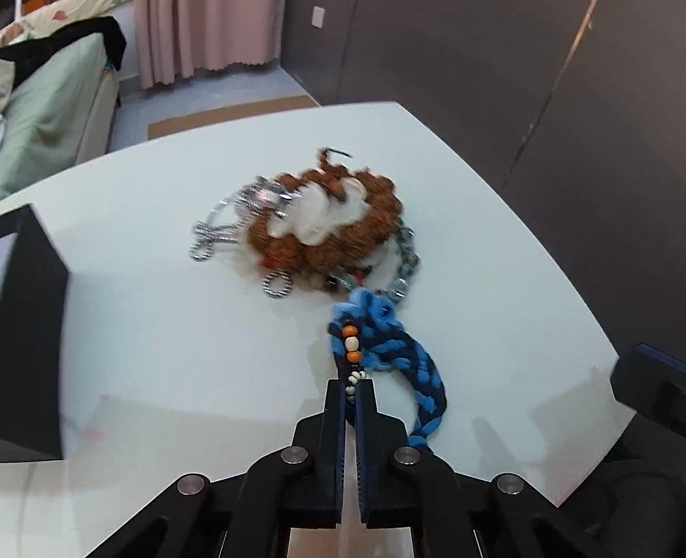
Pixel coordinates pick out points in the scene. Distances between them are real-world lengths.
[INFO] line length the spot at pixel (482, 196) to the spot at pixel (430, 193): 47 millimeters
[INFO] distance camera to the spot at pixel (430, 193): 237 millimeters
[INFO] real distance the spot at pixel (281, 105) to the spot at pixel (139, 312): 1283 millimeters
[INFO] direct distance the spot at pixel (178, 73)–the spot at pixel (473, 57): 1346 millimeters
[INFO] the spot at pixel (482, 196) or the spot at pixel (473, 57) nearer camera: the spot at pixel (482, 196)
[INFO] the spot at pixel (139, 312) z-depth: 151 millimeters
